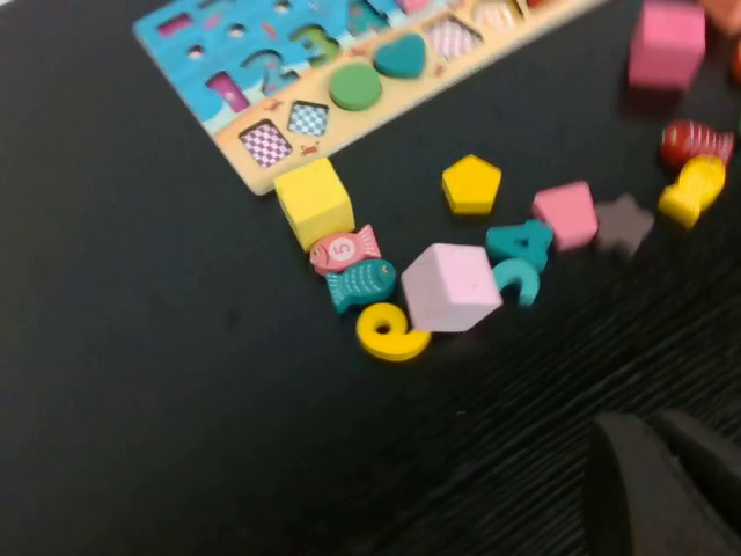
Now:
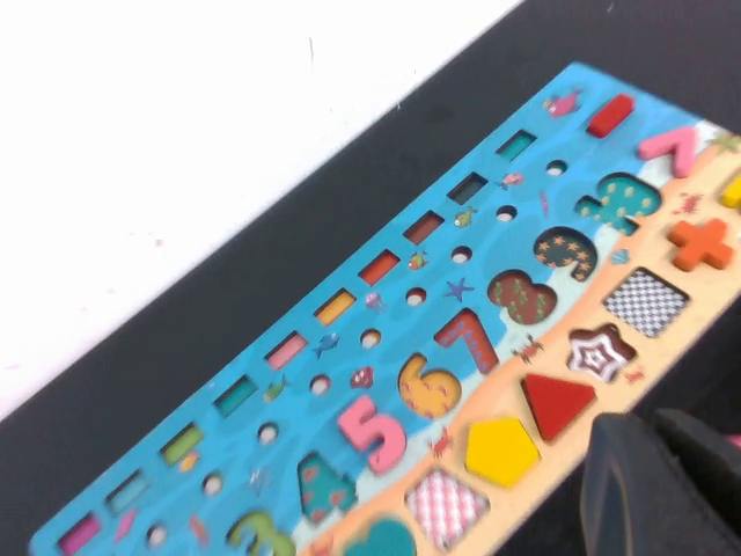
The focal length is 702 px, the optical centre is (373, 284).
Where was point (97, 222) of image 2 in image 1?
out of view
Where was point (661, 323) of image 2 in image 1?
out of view
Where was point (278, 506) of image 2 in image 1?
[330, 24]
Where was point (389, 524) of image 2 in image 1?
[412, 38]
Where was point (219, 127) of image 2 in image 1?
out of view
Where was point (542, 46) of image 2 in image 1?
out of view
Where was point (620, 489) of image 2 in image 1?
on the gripper
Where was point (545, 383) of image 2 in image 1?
out of view
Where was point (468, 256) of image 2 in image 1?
out of view
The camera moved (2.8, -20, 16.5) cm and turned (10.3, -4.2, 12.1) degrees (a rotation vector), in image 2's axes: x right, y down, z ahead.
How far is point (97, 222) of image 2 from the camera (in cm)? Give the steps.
Match in image 1: out of view, so can't triangulate
Estimated depth ≈ 42.5 cm
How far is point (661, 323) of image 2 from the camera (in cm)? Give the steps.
Match in image 1: out of view, so can't triangulate
Estimated depth ≈ 36.6 cm
